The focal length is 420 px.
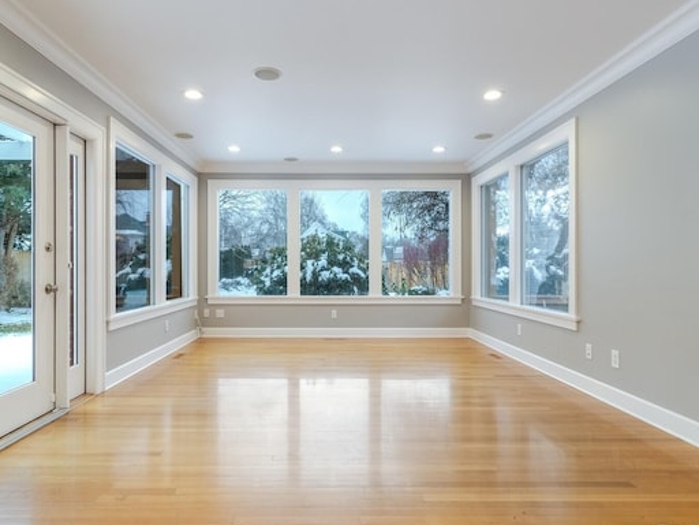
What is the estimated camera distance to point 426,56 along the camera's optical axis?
3.03m

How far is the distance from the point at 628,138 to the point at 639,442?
206cm

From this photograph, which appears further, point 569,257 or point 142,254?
point 142,254

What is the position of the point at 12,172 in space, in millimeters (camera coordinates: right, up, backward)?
(-2149, 570, -2647)

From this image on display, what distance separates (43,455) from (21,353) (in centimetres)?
75

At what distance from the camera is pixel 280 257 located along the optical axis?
6.37m

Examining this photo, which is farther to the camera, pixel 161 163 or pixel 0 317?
pixel 161 163

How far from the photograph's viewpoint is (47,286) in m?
2.92

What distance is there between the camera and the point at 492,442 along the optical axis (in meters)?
2.56

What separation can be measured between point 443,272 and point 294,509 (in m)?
5.03

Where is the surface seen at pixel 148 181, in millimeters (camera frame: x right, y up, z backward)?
(-2248, 903, -4664)

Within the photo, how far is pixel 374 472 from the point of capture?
216 centimetres

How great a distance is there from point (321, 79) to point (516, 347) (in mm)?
3568

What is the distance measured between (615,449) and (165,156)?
5027 mm

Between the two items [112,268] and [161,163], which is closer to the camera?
[112,268]

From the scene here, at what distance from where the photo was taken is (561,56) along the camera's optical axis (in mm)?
3074

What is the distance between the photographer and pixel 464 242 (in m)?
6.39

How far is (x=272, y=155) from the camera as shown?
572cm

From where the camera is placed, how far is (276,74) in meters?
3.25

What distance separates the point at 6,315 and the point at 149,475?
143 cm

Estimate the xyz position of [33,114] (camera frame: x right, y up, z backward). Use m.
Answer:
(-2.11, 0.99, -2.78)

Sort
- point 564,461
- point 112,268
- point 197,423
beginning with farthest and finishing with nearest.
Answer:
point 112,268 > point 197,423 > point 564,461

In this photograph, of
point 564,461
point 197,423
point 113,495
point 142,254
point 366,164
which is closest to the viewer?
point 113,495
